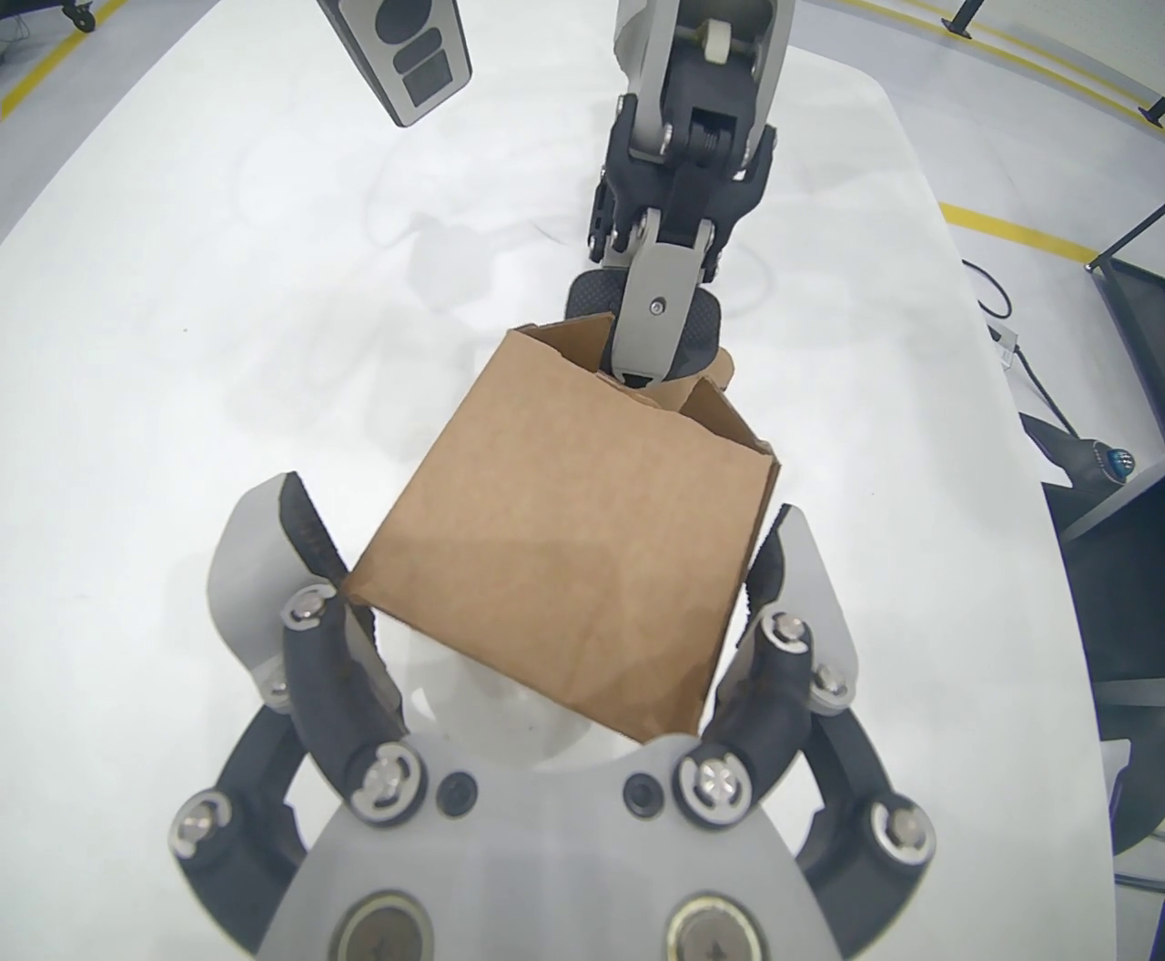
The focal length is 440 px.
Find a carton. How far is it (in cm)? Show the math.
Position in the image: (583, 491)
Opposite edges: (440, 436), (736, 588)
Apparent size = √((736 − 440)² + (588 − 436)²) = 333 px
True size ≈ 8.2 cm
Depth = focal length × true size ÷ apparent size = 440 × 8.2 ÷ 333 = 10.8 cm
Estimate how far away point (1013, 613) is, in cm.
19.9
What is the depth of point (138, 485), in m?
0.166
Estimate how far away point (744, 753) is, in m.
0.065
